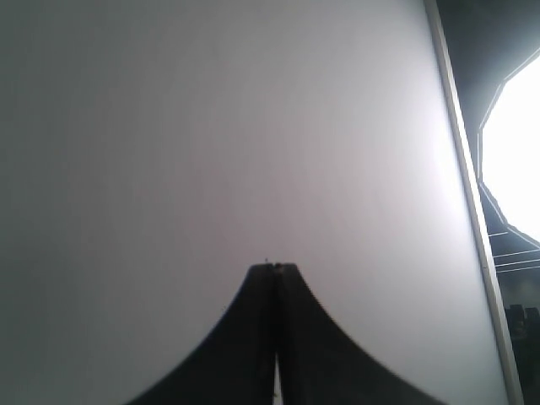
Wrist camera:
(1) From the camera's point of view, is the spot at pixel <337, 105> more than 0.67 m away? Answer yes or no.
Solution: Yes.
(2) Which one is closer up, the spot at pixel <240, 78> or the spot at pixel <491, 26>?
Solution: The spot at pixel <240, 78>.
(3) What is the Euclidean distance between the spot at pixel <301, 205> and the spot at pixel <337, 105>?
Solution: 0.35 m.
